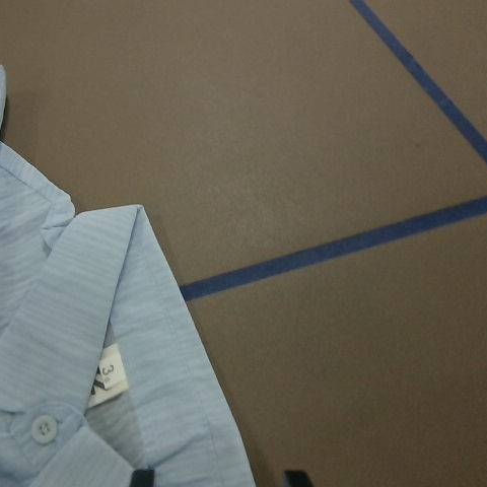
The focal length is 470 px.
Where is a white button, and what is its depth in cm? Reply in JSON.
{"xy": [46, 426], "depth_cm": 22.2}
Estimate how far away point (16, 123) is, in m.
0.346
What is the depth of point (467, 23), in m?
0.345
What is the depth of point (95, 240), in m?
0.278
